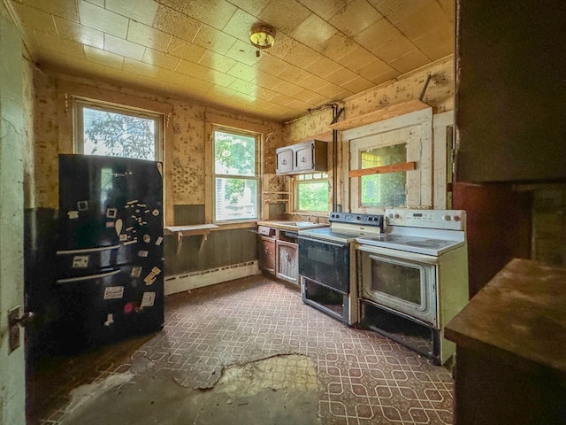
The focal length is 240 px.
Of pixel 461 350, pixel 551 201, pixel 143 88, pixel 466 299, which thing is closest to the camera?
pixel 461 350

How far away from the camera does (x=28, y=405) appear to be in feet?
5.17

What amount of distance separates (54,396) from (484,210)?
11.2ft

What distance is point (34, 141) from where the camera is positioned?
2.54 metres

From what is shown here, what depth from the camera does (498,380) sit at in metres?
0.54

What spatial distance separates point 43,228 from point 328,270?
2873mm

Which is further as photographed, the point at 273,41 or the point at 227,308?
the point at 227,308

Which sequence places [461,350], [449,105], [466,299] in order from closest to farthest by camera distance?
[461,350] < [466,299] < [449,105]

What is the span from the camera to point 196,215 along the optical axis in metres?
3.72

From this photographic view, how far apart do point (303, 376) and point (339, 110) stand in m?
3.36

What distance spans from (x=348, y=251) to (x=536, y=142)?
2121 mm

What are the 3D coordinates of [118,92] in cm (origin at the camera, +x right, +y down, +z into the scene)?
(-204, -149, 304)

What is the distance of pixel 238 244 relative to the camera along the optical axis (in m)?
4.14

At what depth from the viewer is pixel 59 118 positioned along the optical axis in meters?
2.69

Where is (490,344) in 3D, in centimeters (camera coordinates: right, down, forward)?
(45, 29, 54)

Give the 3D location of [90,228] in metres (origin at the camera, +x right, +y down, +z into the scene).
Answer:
(-1.67, 0.14, 2.12)

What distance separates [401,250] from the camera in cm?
211

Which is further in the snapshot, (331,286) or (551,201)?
(331,286)

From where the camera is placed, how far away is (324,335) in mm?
2406

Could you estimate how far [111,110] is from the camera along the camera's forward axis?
3062mm

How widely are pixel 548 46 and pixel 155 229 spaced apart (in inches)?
107

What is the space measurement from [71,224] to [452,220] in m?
3.37
